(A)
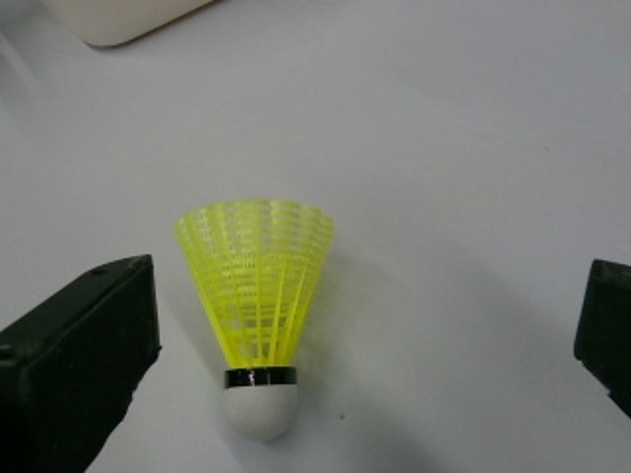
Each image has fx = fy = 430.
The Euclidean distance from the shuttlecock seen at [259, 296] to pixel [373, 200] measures 93 millimeters.
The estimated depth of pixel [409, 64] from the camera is 282 millimeters.
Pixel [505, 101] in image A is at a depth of 248 millimeters.
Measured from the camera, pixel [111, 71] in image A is 322 millimeters away.
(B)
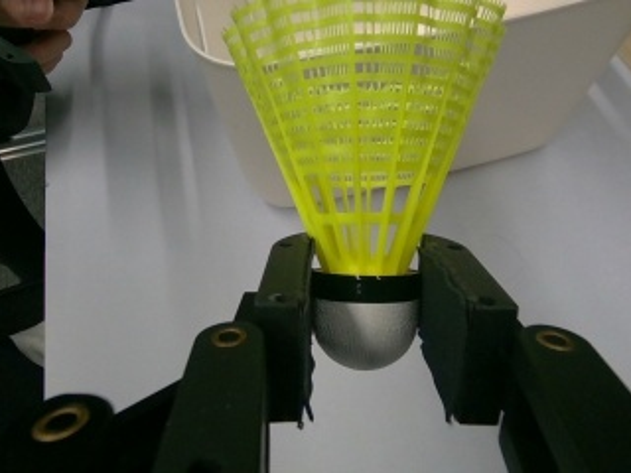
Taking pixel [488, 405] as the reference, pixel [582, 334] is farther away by 199 millimeters.
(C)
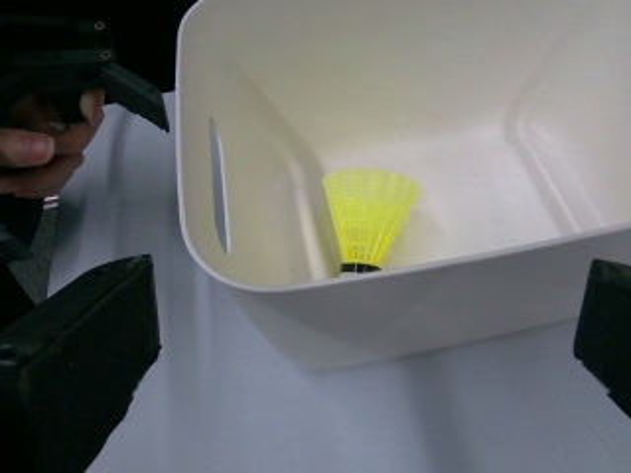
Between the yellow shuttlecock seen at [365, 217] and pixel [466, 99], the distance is 135 millimeters.
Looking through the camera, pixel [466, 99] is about 324 millimeters away.
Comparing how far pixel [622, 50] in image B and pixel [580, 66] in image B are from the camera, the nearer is pixel [580, 66] in image B.
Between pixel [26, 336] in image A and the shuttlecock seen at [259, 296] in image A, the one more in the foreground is pixel [26, 336] in image A.
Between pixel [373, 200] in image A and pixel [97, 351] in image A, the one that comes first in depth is pixel [97, 351] in image A.
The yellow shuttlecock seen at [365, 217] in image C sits 273 millimeters from the camera.
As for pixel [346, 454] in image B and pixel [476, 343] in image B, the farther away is pixel [346, 454] in image B.
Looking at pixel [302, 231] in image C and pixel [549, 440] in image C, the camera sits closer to pixel [549, 440] in image C.
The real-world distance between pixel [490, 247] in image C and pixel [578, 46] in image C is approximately 146 millimeters.
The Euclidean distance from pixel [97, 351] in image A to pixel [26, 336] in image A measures 12 millimeters.
